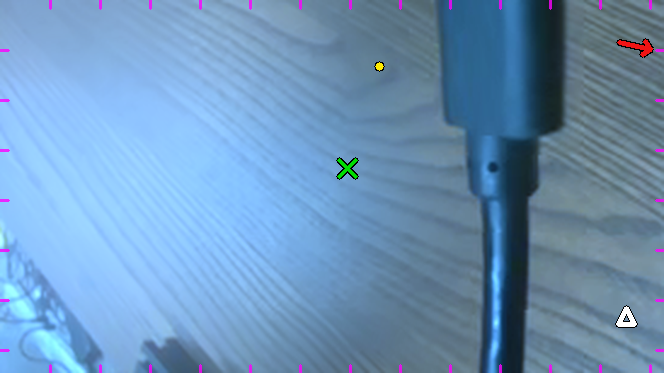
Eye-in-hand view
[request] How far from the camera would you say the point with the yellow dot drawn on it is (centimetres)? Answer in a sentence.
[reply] The depth is 36.0 centimetres.
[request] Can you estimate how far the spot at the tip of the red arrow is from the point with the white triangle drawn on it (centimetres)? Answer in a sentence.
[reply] It comes to 9.2 centimetres.
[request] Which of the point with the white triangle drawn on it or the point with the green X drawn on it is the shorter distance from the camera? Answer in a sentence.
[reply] The point with the white triangle drawn on it is the nearer one.
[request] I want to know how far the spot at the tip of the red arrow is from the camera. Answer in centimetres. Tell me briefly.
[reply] 25.7 centimetres, roughly.
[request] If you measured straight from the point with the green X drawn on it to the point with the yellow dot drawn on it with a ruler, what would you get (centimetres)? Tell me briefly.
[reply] Roughly 4.9 centimetres.
